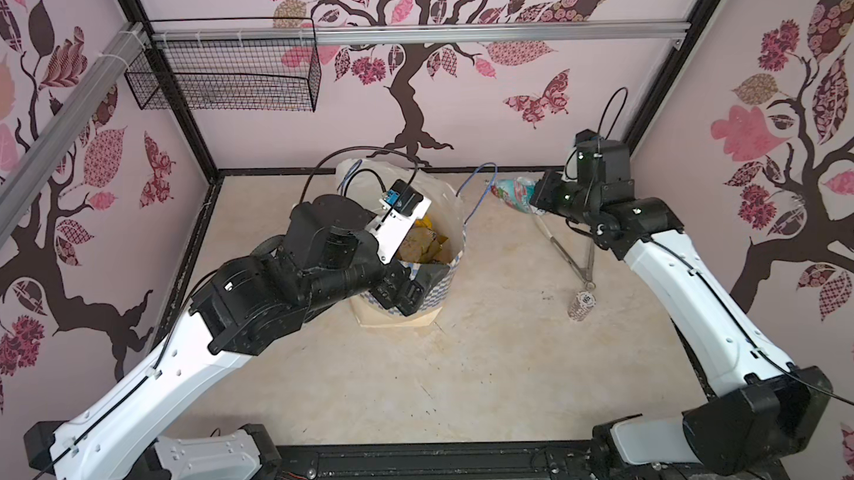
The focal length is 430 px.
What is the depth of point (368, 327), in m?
0.946
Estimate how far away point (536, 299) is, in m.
0.985
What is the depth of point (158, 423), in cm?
39.5
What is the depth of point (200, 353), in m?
0.376
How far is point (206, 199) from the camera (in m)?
1.248
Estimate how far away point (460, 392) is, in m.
0.856
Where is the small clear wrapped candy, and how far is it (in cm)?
(585, 300), 90.2 cm
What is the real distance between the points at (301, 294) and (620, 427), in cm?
54.8
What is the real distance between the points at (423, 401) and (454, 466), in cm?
12.3
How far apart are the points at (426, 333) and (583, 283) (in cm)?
38.7
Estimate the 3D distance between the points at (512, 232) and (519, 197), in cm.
31.0
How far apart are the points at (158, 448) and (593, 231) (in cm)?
60.1
